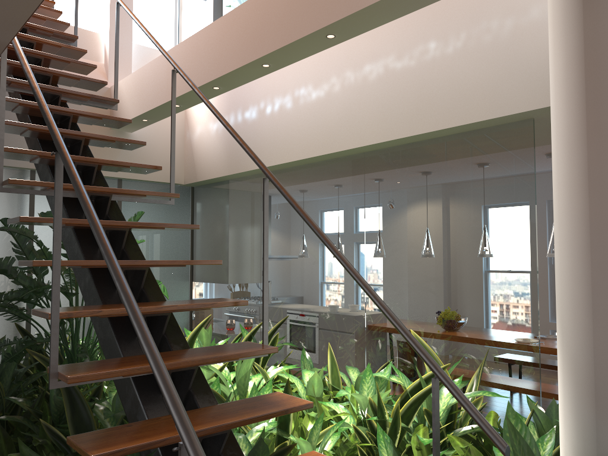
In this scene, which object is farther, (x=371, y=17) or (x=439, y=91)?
(x=439, y=91)

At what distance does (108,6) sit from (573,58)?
4.49 m

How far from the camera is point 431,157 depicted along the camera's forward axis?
3.26 metres

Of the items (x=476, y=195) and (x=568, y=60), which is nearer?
(x=568, y=60)

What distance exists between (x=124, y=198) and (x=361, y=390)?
5.03ft

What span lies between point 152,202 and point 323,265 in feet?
5.36

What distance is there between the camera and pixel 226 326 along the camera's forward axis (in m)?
4.89

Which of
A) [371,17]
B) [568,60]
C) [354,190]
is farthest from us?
[354,190]

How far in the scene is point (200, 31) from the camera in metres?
3.64

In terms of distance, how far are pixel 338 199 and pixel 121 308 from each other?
2.27 metres

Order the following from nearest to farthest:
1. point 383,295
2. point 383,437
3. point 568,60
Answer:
point 568,60 < point 383,437 < point 383,295

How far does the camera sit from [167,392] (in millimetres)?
1010

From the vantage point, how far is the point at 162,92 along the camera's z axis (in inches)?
159

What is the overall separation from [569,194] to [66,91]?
2717mm

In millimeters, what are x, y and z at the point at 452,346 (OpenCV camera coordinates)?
(875, 697, 3097)

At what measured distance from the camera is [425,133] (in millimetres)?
3144

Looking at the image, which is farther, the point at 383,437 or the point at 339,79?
the point at 339,79

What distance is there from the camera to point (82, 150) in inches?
113

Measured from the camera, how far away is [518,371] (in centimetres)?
280

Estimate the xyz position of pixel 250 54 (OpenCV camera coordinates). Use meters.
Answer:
(-0.32, -1.05, 3.18)

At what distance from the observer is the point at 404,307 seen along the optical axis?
3371mm

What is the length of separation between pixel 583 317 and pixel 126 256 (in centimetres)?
178

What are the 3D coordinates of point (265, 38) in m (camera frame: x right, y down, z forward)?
(-0.22, -1.11, 3.07)
